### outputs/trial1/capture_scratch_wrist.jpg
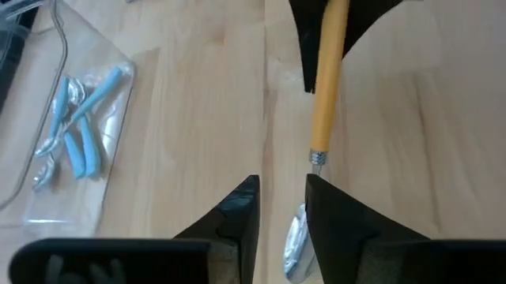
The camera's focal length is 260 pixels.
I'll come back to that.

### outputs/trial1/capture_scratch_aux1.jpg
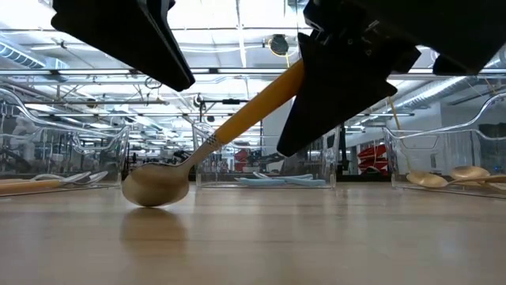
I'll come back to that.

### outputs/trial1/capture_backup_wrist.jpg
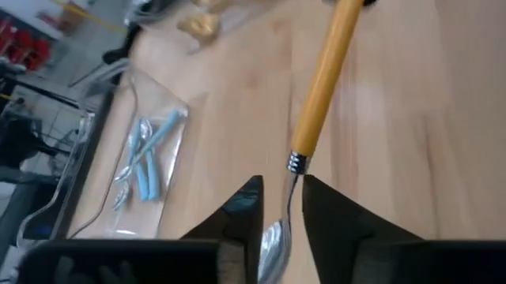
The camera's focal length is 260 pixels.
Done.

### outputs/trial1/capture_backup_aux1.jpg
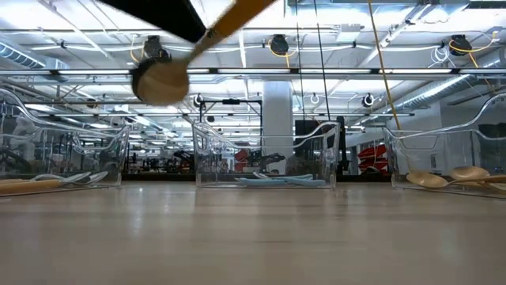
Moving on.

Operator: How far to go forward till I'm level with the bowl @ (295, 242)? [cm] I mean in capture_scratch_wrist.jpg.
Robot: 5.8
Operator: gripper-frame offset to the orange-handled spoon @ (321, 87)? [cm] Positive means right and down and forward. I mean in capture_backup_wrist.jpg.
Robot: 1.7, -4.2, 1.1
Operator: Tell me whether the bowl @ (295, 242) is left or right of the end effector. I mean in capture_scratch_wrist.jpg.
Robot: right
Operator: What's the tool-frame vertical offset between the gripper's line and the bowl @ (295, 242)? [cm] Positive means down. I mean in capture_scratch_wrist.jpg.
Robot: 7.8
